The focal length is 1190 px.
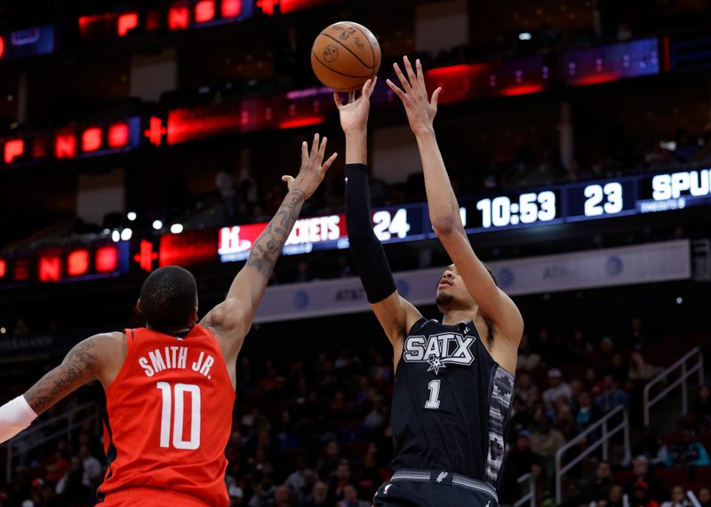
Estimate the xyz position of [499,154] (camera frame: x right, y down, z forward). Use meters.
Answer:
(3.72, -2.58, 30.80)

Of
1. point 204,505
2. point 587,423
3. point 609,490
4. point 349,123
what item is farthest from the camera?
point 587,423

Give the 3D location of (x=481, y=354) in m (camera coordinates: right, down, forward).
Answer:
(0.56, 0.45, 5.27)

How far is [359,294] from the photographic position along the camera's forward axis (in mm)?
24391

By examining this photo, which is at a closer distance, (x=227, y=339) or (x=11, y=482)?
(x=227, y=339)

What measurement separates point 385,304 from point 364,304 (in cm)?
1873

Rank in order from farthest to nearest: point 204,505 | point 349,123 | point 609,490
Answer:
point 609,490
point 349,123
point 204,505

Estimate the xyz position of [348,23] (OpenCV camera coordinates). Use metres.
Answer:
(-0.04, -1.38, 7.11)

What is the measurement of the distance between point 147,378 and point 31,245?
26.0m

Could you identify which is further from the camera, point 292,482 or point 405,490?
point 292,482

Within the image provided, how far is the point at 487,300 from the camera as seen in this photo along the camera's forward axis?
17.5 ft

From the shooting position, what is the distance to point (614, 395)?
17531 millimetres

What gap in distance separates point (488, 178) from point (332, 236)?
348cm

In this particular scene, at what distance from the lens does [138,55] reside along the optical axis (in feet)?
109

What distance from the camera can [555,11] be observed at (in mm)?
30172

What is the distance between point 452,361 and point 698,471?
10.5 meters

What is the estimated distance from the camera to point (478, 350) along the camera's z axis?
528 centimetres

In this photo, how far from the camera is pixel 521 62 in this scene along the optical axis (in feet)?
83.1

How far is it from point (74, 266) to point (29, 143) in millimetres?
4485

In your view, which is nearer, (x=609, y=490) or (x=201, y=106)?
(x=609, y=490)

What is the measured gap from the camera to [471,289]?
530 centimetres

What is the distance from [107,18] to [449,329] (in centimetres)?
2729

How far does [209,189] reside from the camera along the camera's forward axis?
34000mm
